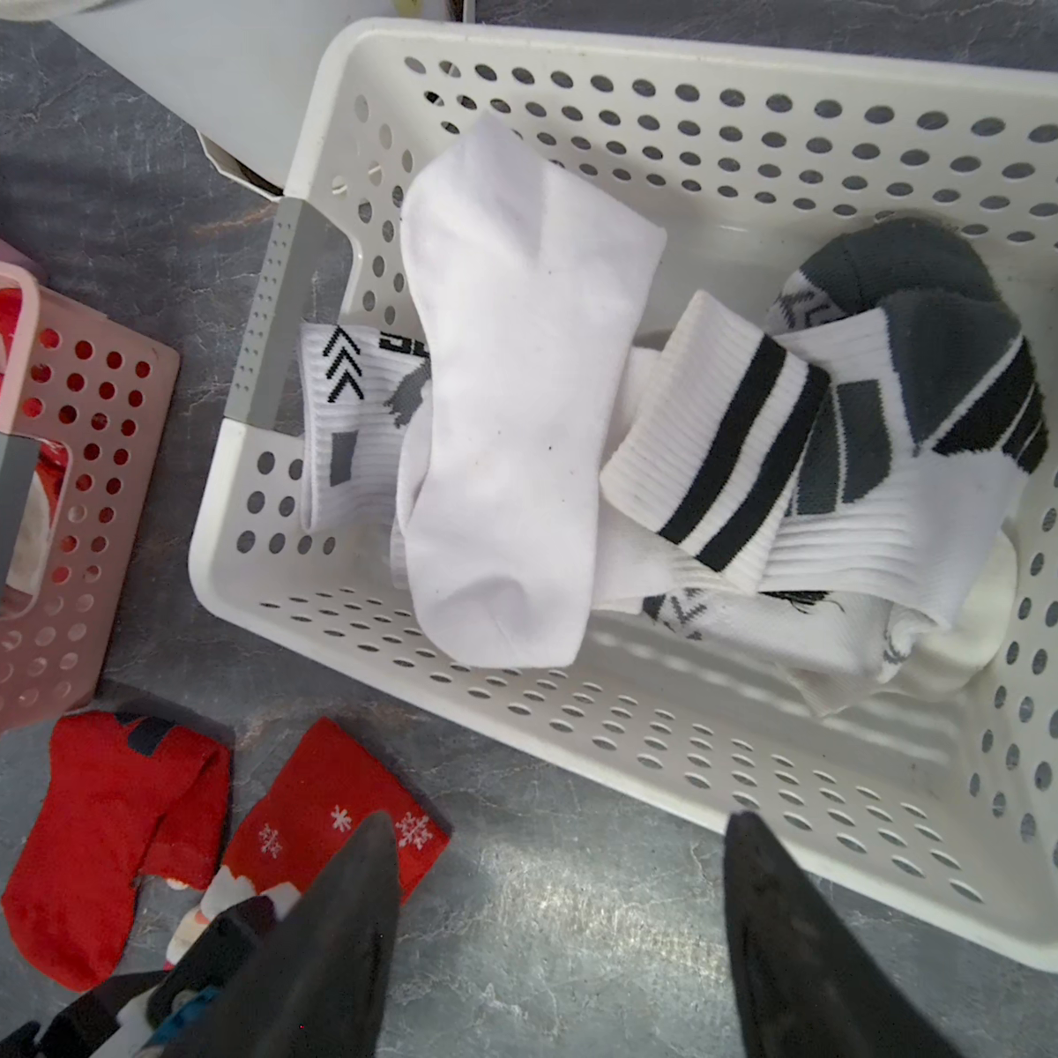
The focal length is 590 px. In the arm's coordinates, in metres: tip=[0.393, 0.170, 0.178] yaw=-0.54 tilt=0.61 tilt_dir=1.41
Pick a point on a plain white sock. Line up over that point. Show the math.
Plain white sock: at (512, 411)
Where the gripper would land: (650, 690)
Error right in the image ~ -0.041 m
Error up in the image ~ 0.093 m
Image right, in the arm's axes = (cos(yaw), sin(yaw)) = (cos(-0.54), sin(-0.54)) = (0.858, -0.514)
Image up, in the arm's axes = (-sin(yaw), cos(yaw)) = (0.514, 0.858)
Move = error right * image right + error up * image up = -0.041 * (0.858, -0.514) + 0.093 * (0.514, 0.858) = (0.013, 0.101) m
Goal = tip + move = (0.393, 0.170) + (0.013, 0.101) = (0.406, 0.271) m
Distance to move = sqrt(0.013**2 + 0.101**2) = 0.102 m
Lined up before the move (within 0.02 m)? 0.102 >= 0.02, so no
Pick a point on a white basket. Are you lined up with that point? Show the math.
White basket: at (804, 70)
Where the gripper would land: (650, 690)
Error right in the image ~ 0.053 m
Error up in the image ~ 0.179 m
Image right, in the arm's axes = (cos(yaw), sin(yaw)) = (cos(-0.54), sin(-0.54)) = (0.858, -0.514)
Image up, in the arm's axes = (-sin(yaw), cos(yaw)) = (0.514, 0.858)
Move = error right * image right + error up * image up = 0.053 * (0.858, -0.514) + 0.179 * (0.514, 0.858) = (0.137, 0.126) m
Goal = tip + move = (0.393, 0.170) + (0.137, 0.126) = (0.530, 0.296) m
Distance to move = sqrt(0.137**2 + 0.126**2) = 0.186 m
Lined up (within 0.02 m)? 0.186 >= 0.02, so no
